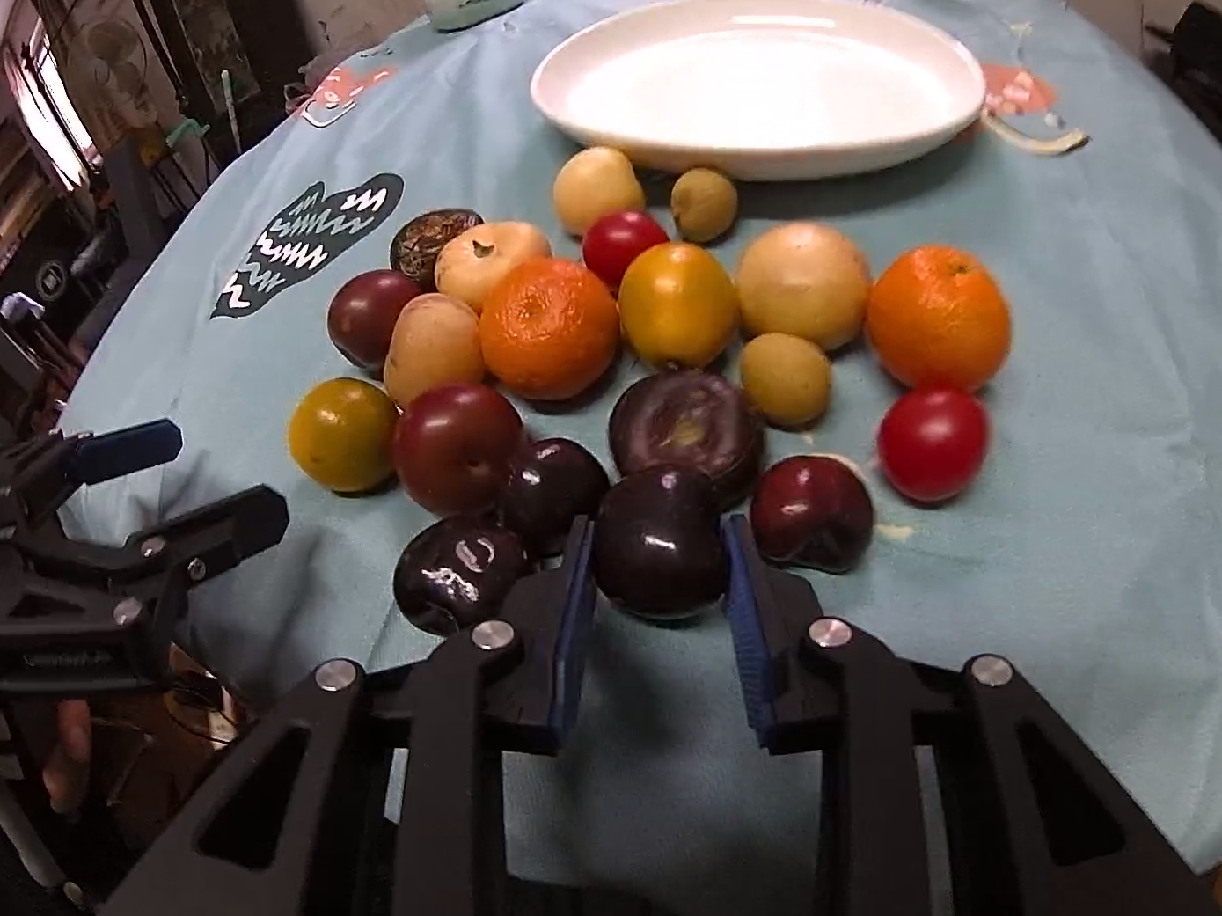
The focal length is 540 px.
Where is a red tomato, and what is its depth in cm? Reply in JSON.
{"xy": [932, 443], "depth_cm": 12.6}
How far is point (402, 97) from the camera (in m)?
0.390
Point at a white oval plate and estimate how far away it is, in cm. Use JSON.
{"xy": [759, 76], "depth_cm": 28.5}
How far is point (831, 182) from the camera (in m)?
0.223
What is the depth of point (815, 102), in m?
0.260
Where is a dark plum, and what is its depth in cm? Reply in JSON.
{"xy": [660, 543], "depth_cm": 10.4}
